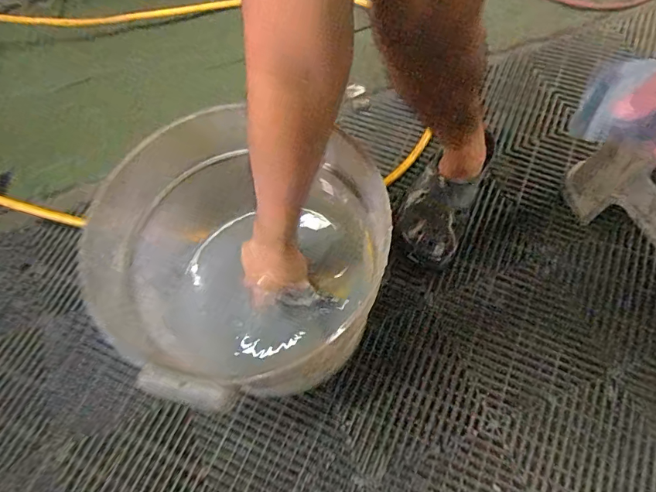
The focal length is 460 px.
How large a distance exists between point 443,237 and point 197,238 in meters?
0.374

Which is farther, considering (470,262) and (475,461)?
(470,262)

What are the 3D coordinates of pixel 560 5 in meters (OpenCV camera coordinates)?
(0.511, -0.528, 0.992)

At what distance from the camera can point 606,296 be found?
2.292 ft

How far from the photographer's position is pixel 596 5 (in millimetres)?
1002

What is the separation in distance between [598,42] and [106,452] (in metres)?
1.184

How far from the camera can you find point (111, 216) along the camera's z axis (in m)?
0.507

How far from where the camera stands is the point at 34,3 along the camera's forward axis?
1111mm

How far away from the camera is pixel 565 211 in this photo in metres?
0.765

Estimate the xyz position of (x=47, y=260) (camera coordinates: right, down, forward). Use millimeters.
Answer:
(-466, 24, 769)

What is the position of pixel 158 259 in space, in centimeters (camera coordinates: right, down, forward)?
(-21.8, 1.8, 59.5)

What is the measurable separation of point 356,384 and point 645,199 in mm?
481

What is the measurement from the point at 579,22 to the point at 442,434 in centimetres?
90.6

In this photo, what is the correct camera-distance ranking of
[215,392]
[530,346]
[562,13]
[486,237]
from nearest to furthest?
[215,392] → [530,346] → [486,237] → [562,13]

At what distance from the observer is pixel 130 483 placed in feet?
2.078

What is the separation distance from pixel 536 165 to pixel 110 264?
2.309 ft

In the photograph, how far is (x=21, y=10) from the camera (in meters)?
1.119

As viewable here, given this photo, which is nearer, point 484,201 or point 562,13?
point 484,201

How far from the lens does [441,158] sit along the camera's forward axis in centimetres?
76.4

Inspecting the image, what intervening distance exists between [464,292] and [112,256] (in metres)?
0.508

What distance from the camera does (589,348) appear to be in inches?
26.42

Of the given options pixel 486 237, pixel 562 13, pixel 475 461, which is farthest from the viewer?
pixel 562 13

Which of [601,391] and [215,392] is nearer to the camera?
[215,392]
